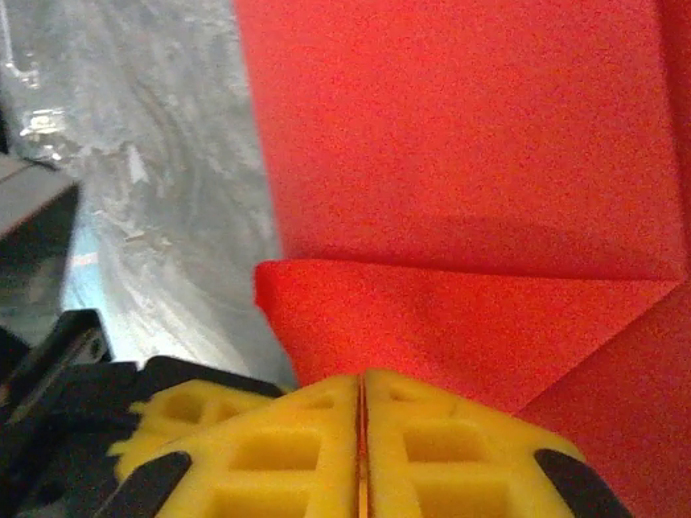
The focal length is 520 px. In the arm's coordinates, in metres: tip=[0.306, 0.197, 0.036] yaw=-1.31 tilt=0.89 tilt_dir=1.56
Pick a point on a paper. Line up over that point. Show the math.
Paper: pixel (460, 321)
Going straight down, the gripper lands at: (433, 359)
Gap right in the image ≈ 0.007 m
Gap up in the image ≈ 0.010 m
Image right, in the arm's axes = (cos(yaw), sin(yaw)) = (cos(-1.31), sin(-1.31)) = (0.258, -0.966)
Image up, in the arm's axes = (-sin(yaw), cos(yaw)) = (0.966, 0.258)
Move = gap right · image right + gap up · image up = 0.007 · (0.258, -0.966) + 0.010 · (0.966, 0.258) = (0.011, -0.004) m
Target = tip + move = (0.306, 0.197) + (0.011, -0.004) = (0.317, 0.193) m
Distance to move = √(0.011² + (-0.004)²) = 0.012 m
Already lined up (within 0.02 m)? 0.012 < 0.02, so yes
